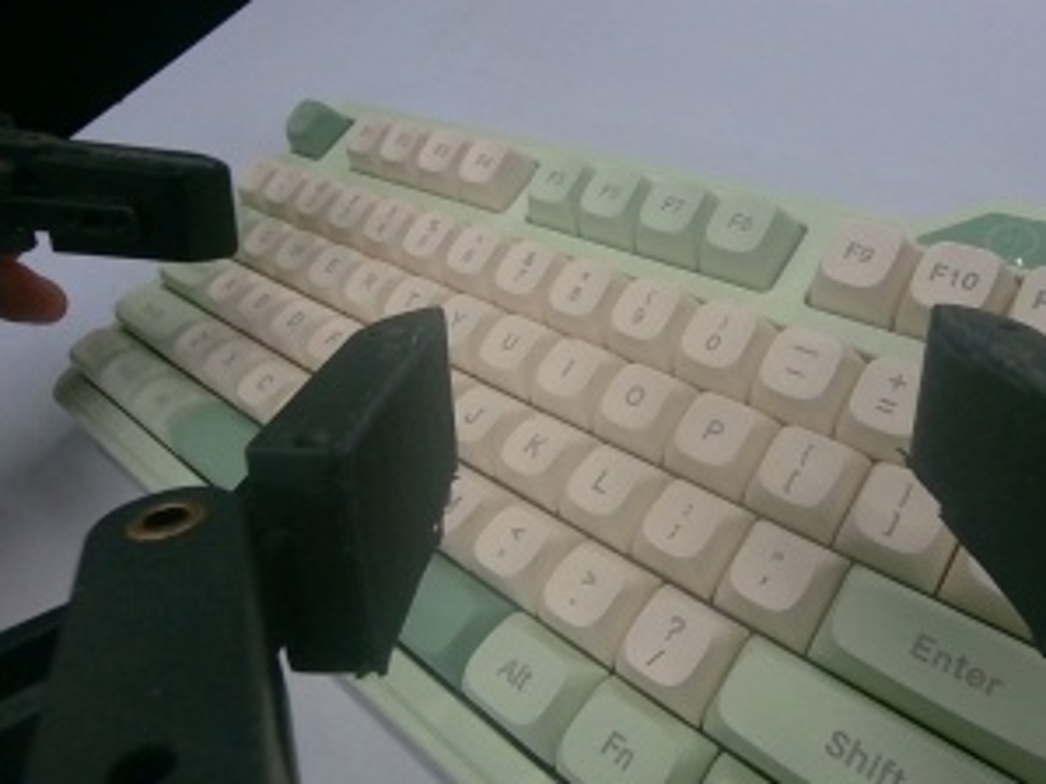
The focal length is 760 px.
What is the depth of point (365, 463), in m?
0.074
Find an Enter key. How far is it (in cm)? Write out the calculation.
Location: (949, 659)
Edge pixels: (941, 733), (989, 632)
Apparent span = sqrt((989 - 941)^2 + (733 - 632)^2) = 112 px
Real span: about 1.6 cm
Depth = focal length * real span / apparent span = 760 * 1.6 / 112 = 10.9 cm
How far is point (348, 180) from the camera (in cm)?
25.2
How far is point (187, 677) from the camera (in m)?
0.052
